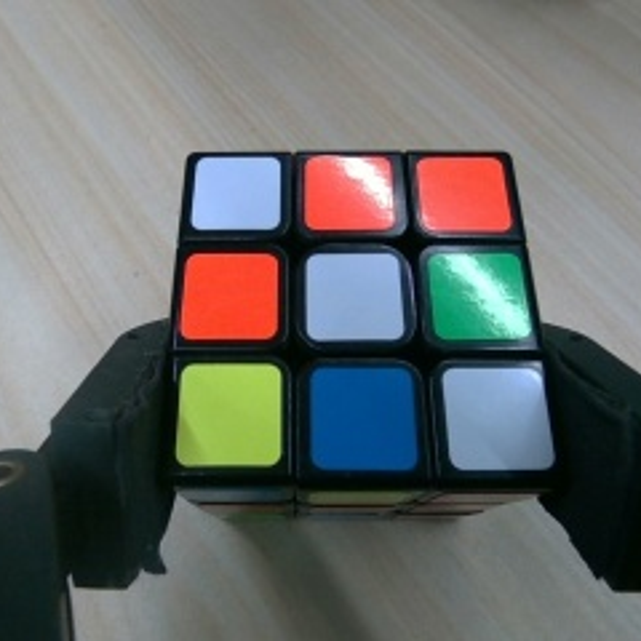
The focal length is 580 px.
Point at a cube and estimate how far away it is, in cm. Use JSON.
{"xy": [361, 327], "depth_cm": 8.2}
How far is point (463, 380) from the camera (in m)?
0.08
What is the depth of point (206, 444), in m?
0.08
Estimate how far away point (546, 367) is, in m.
0.08
